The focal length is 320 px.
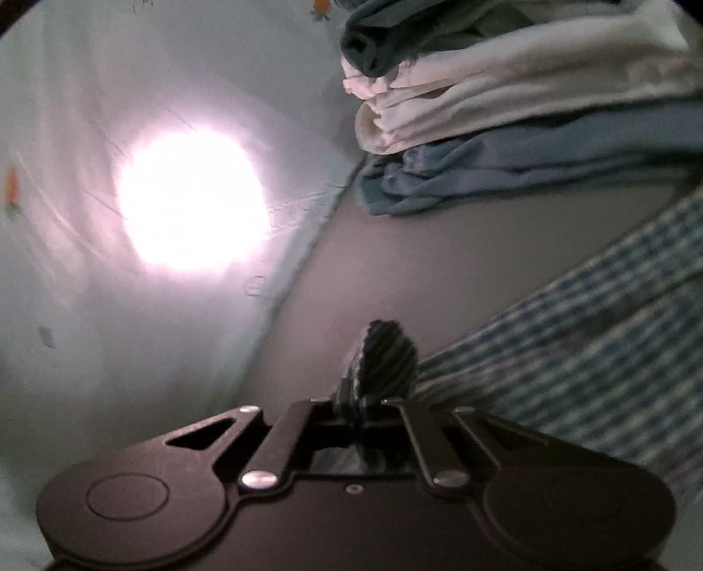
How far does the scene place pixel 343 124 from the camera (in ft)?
1.221

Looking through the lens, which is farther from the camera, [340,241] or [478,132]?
[340,241]

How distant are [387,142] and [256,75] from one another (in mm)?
199

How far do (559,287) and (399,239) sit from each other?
0.151 metres

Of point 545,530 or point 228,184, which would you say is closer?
point 545,530

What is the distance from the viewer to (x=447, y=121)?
0.189 metres

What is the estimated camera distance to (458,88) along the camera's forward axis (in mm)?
163

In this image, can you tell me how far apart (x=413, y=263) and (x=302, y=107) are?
0.812 ft

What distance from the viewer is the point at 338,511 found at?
4.6 centimetres

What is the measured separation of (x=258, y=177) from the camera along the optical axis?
0.348m

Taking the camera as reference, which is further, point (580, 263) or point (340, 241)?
point (340, 241)

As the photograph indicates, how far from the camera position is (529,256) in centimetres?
17.1

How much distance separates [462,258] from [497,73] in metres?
0.129

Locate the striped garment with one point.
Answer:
(387, 351)

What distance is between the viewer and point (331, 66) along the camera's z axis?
32.9 centimetres

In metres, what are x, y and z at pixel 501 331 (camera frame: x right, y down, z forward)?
(0.089, 0.019, 0.167)

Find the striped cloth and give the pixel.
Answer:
(571, 351)

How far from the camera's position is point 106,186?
255mm

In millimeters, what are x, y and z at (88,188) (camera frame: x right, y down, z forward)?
(-276, -118, 246)
